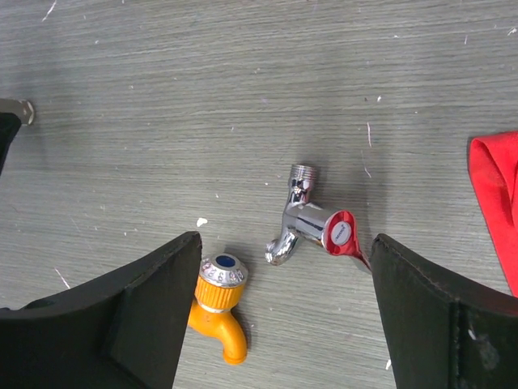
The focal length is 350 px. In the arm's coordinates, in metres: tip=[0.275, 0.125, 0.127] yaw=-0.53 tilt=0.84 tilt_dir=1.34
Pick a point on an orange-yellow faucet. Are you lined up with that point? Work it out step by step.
Orange-yellow faucet: at (222, 279)
Going straight down, the gripper lands at: (321, 219)
Error right in the image ~ -0.077 m
Error up in the image ~ -0.049 m
Image right, in the arm's axes = (cos(yaw), sin(yaw)) = (cos(-0.53), sin(-0.53)) = (0.863, -0.506)
Image up, in the arm's axes = (-sin(yaw), cos(yaw)) = (0.506, 0.863)
Move = error right * image right + error up * image up = -0.077 * (0.863, -0.506) + (-0.049) * (0.506, 0.863) = (-0.091, -0.003) m
Target = tip + move = (0.275, 0.125) + (-0.091, -0.003) = (0.184, 0.122) m
Distance to move = sqrt((-0.091)**2 + (-0.003)**2) = 0.091 m
Lined up (within 0.02 m)? 0.091 >= 0.02, so no
